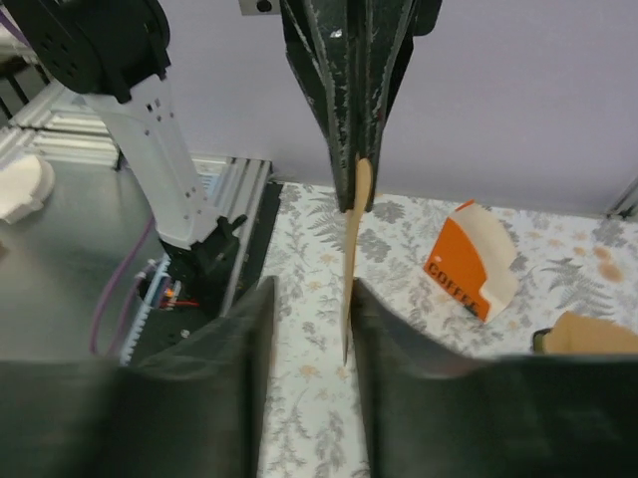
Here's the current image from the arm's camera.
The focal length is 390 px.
**Estimate depth: the point at (93, 47). Report lengths in mm.**
By my estimate, the point at (93, 47) is 293 millimeters from the camera.

**What is the depth value of the point at (197, 197) (mm)?**
The point at (197, 197) appears at a camera distance of 454 millimeters.

**Is distance camera to the point at (202, 213) smaller than 1200 millimeters?**
Yes

**What distance separates the point at (28, 422) from the camera (mm)?**
The distance from the camera to the point at (28, 422) comes out to 30 millimeters.

